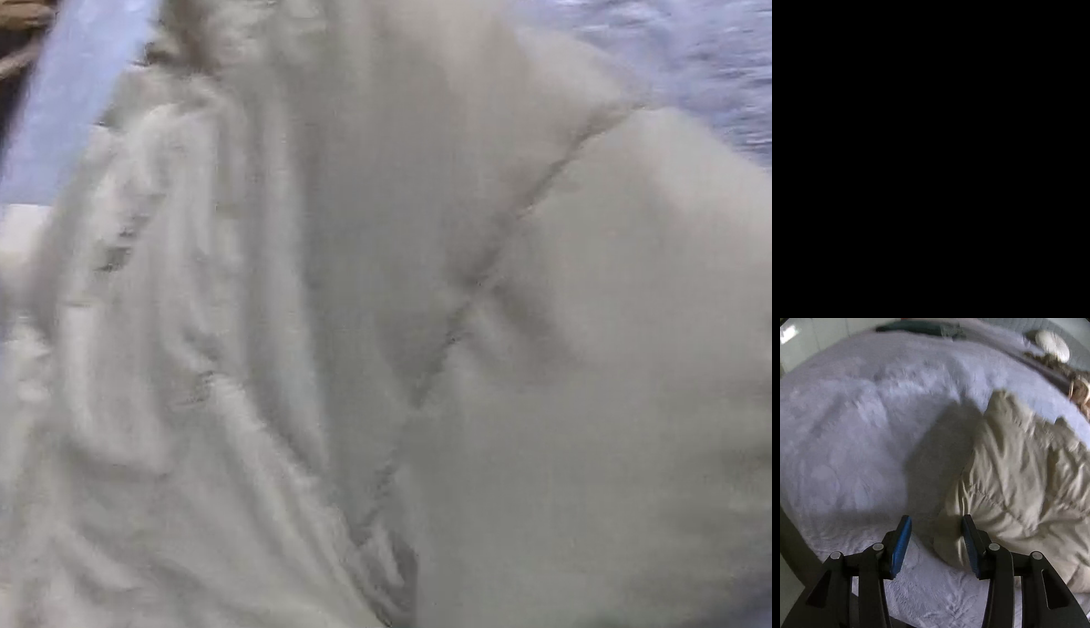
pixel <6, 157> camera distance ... 0.666 m.
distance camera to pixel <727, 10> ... 0.145 m.
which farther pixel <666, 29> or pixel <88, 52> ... Pixel <88, 52>.
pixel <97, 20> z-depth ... 0.506 m.
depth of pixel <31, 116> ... 0.623 m.
